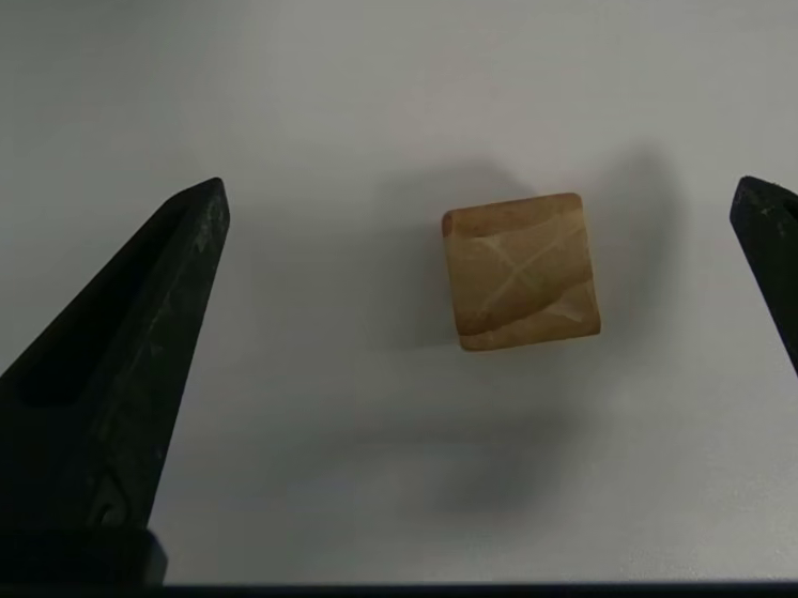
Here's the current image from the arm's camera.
The width of the small wooden cube is 0.026 meters.
In camera coordinates, the small wooden cube has a depth of 0.126 meters.
